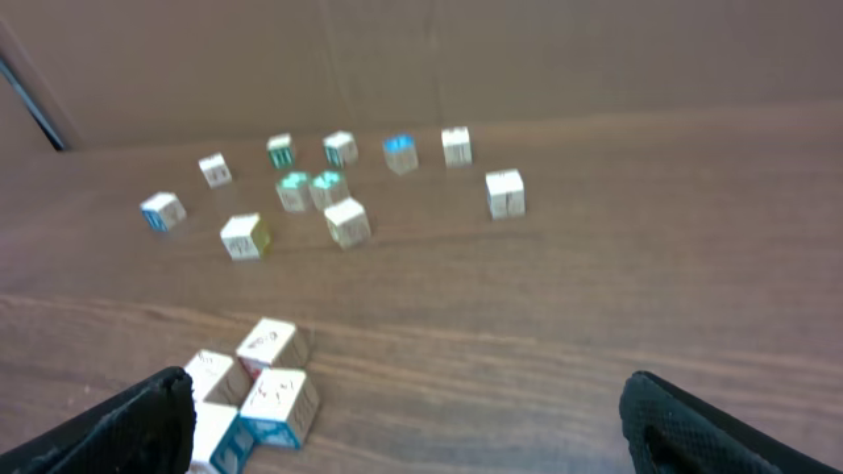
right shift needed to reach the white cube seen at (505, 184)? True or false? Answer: True
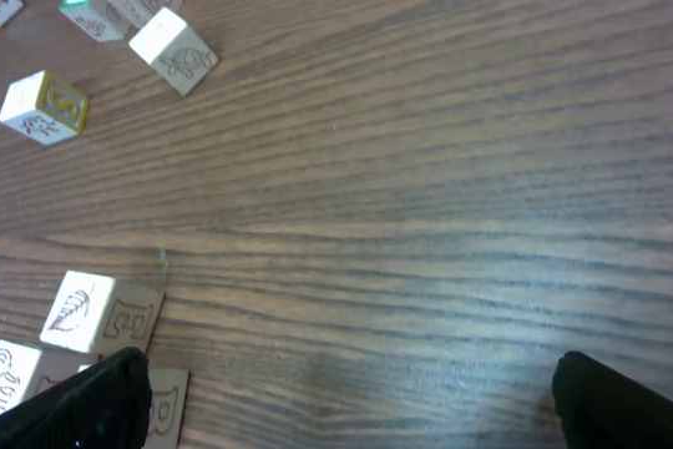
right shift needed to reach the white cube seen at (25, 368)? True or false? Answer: False
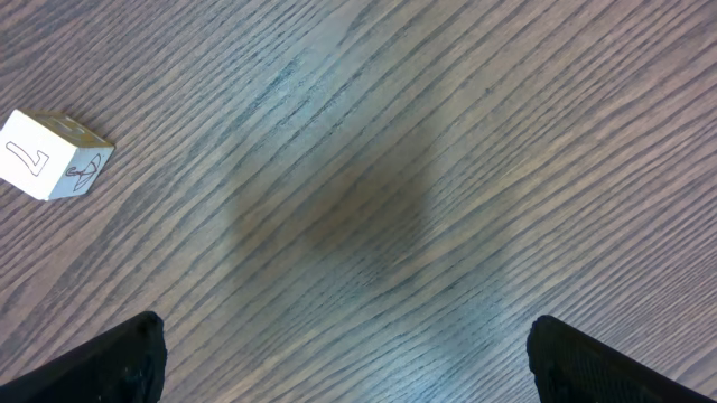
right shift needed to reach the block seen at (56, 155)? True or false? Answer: False
